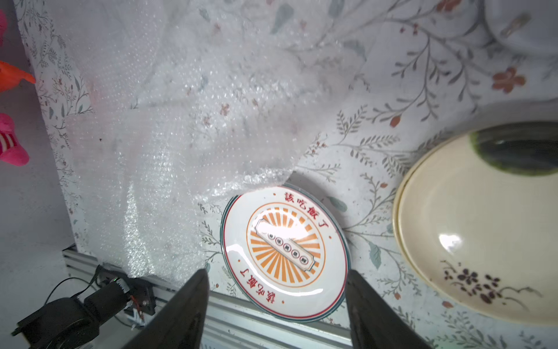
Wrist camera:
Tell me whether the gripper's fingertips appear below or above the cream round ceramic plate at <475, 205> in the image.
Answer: Below
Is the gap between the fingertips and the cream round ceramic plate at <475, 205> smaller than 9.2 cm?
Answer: No
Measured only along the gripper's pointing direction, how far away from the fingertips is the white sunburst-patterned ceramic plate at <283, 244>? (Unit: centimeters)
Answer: 13.5 cm
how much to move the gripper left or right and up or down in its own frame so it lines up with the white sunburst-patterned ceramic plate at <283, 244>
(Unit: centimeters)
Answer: 0.8 cm right, 11.5 cm down
